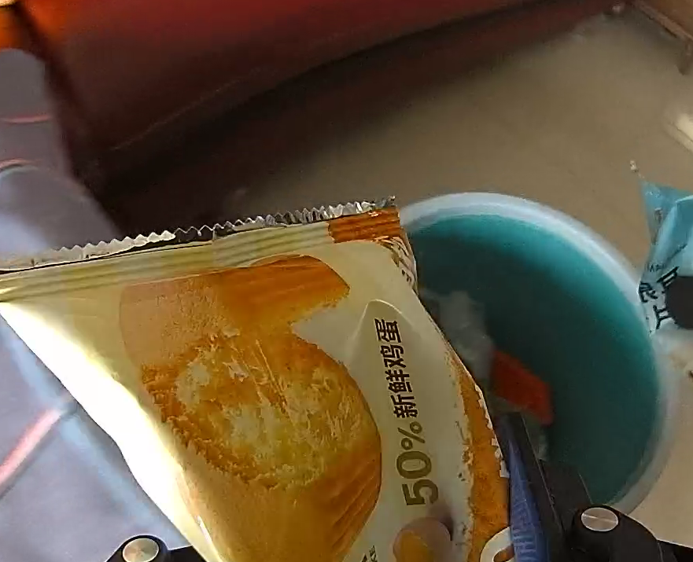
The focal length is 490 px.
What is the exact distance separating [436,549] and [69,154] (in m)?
0.459

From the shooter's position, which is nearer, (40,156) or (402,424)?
(402,424)

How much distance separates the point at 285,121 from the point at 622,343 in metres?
0.516

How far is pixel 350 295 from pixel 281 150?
643 millimetres

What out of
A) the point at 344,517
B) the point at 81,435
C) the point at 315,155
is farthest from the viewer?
the point at 315,155

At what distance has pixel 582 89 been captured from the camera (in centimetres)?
113.2

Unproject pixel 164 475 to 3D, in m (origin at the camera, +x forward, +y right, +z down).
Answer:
(0.060, -0.026, 0.026)

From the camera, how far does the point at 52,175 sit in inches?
10.38

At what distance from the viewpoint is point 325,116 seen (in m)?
0.702

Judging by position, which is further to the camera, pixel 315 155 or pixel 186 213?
pixel 315 155

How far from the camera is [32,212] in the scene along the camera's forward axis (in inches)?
8.47

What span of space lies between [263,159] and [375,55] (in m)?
0.221

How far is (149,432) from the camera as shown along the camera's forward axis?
0.196ft

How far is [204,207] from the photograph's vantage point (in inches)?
26.48

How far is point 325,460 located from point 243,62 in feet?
1.691

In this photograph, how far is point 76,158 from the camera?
40.6cm

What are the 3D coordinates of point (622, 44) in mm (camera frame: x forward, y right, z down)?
(1335, 907, -849)

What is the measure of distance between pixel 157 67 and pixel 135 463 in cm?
47.9

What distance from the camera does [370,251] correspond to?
105mm

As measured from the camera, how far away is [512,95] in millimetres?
1059

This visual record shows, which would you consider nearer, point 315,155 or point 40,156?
point 40,156

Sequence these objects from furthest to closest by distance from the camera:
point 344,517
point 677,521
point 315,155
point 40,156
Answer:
1. point 315,155
2. point 677,521
3. point 40,156
4. point 344,517

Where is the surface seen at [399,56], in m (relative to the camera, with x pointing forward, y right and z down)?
(0.700, 0.070, -0.351)
